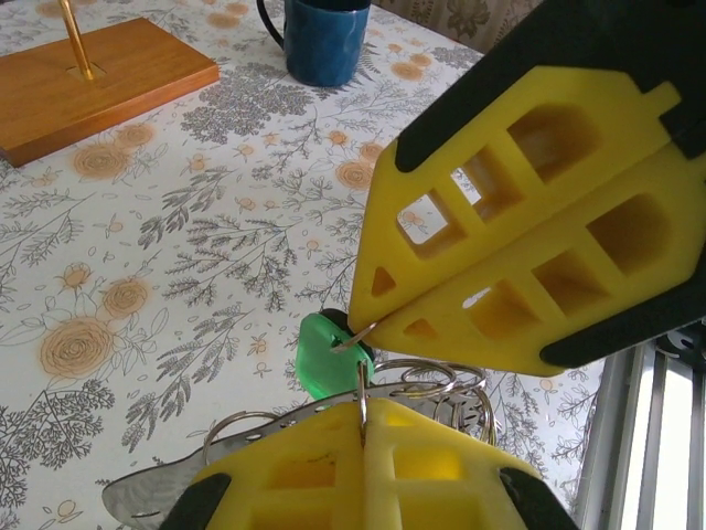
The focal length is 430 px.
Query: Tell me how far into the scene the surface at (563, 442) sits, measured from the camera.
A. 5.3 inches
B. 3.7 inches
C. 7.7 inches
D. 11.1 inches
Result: D.
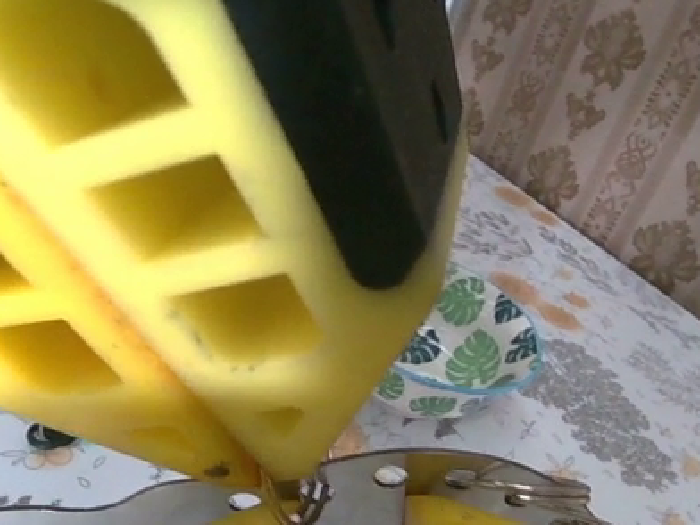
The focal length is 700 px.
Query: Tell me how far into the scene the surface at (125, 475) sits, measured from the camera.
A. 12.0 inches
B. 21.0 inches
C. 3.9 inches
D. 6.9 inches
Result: A.
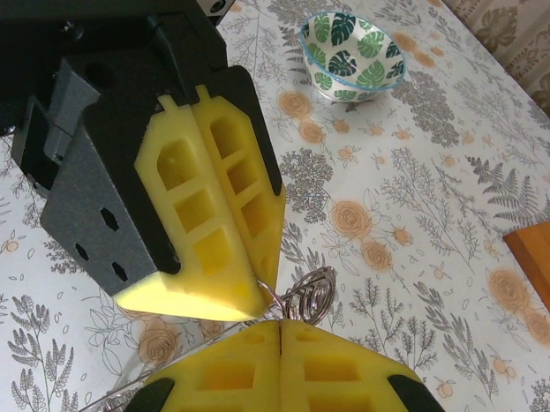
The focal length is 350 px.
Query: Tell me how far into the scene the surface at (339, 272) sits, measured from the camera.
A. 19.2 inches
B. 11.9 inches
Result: B.
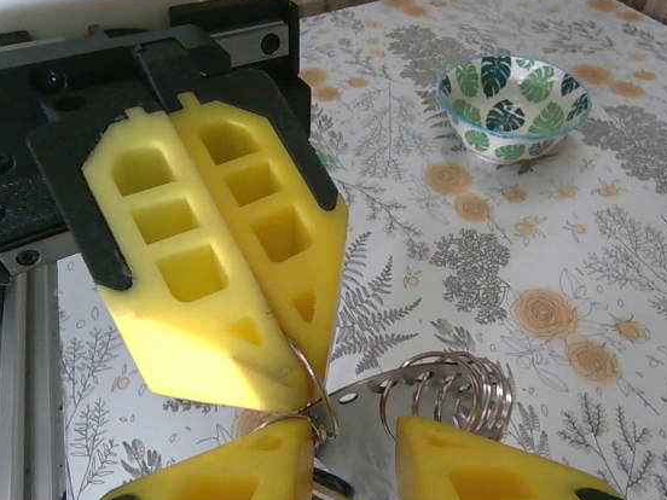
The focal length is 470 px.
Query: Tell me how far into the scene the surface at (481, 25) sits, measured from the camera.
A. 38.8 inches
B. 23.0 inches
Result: B.
